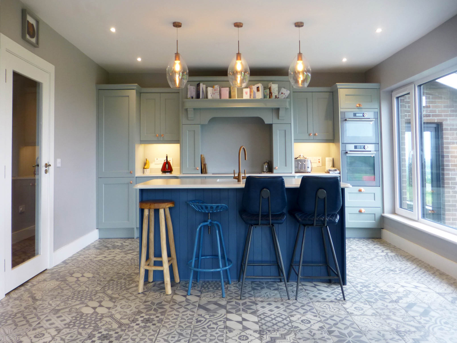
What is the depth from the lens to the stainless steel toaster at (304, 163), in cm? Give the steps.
Opposite edges: (302, 155), (302, 172)
Actual span across the view ≈ 29.1 cm
Span in the image = 172 − 155 = 17 px
Focal length ≈ 300 px
Depth = focal length × actual span ÷ span in the image = 300 × 29.1 ÷ 17 = 513.5 cm
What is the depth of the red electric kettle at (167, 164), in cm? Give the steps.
Opposite edges: (167, 156), (161, 172)
Actual span across the view ≈ 28.3 cm
Span in the image = √((167 − 161)² + (172 − 156)²) = 17 px
Depth = focal length × actual span ÷ span in the image = 300 × 28.3 ÷ 17 = 499.4 cm
